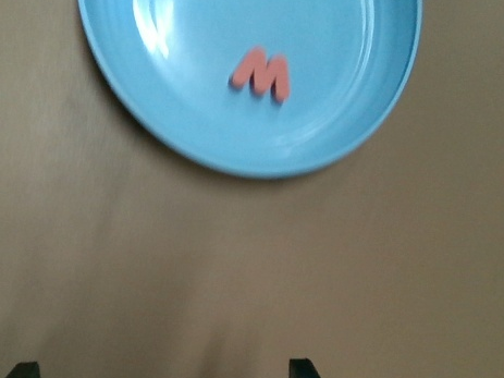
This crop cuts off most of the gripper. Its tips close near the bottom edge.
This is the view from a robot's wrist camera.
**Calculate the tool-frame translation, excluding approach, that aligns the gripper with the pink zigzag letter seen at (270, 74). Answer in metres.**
You'd move 0.056 metres right and 0.129 metres up.

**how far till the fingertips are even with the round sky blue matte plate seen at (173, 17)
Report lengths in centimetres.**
9.1 centimetres forward.

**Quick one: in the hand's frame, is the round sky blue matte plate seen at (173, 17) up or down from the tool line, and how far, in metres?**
Go 0.160 metres up.

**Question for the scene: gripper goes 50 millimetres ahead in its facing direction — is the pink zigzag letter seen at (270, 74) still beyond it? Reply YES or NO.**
YES.

